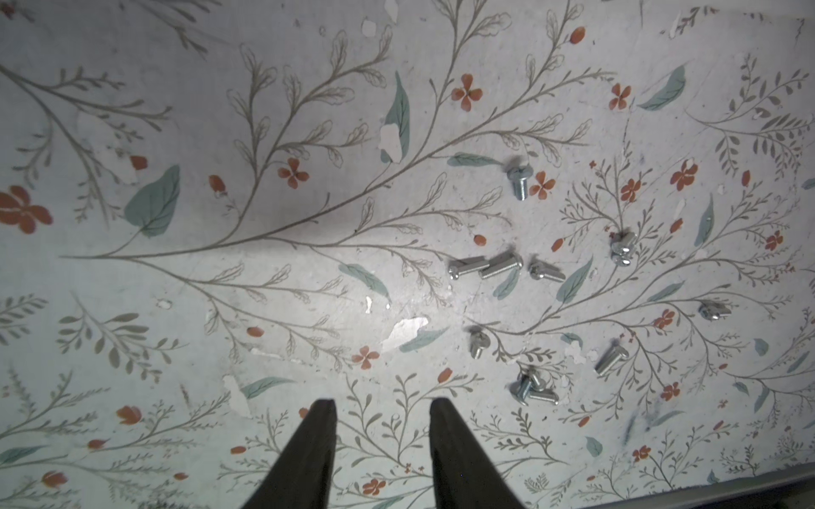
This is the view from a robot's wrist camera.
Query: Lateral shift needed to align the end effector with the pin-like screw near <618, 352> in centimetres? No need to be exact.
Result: 16 centimeters right.
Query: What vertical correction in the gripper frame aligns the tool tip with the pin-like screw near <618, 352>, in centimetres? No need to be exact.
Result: 5 centimeters down.
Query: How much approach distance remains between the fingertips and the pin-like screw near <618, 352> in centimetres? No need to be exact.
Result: 8 centimeters.
